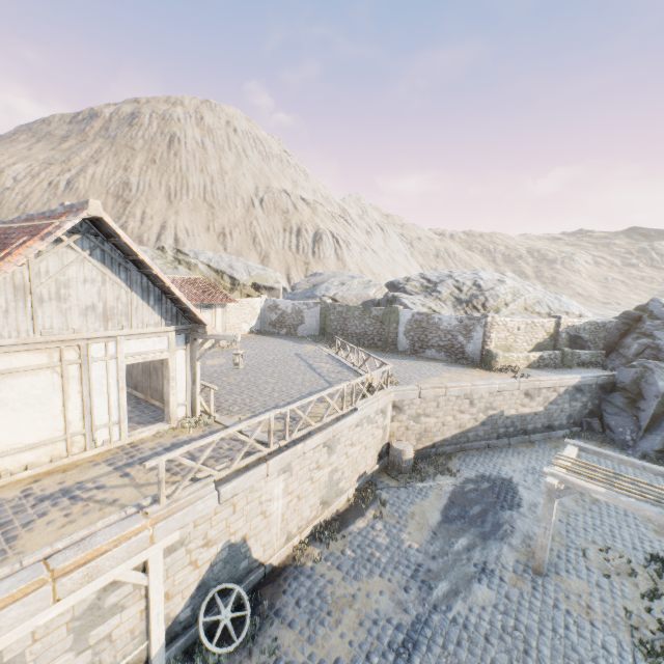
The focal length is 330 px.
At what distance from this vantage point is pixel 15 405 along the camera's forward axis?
711cm

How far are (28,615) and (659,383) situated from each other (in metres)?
24.7

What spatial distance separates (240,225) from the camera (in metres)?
56.8

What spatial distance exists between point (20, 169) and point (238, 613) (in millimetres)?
78044

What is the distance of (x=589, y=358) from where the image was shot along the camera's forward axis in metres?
22.5

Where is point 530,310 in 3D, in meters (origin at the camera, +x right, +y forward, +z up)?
(17.03, 28.45, 1.82)

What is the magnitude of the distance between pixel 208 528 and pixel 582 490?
30.3 ft

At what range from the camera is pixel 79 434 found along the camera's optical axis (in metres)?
8.12

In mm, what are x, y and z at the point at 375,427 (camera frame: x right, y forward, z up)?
(1768, 13633, -3941)

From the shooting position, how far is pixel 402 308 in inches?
922

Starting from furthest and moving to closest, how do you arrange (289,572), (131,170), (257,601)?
(131,170)
(289,572)
(257,601)

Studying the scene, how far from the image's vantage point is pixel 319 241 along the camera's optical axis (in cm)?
5697

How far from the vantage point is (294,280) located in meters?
49.0

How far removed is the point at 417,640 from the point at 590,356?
22.2 meters

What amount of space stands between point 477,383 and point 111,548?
1519 cm

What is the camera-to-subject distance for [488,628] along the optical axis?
25.8ft

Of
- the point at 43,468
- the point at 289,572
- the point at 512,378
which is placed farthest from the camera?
the point at 512,378

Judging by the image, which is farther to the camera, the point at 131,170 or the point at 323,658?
the point at 131,170

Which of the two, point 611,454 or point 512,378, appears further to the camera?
point 512,378

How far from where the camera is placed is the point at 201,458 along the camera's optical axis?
277 inches

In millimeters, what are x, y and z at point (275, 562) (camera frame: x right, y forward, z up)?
(-1565, 9188, -6388)

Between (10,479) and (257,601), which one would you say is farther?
(257,601)

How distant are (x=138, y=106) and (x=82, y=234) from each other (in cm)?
9298
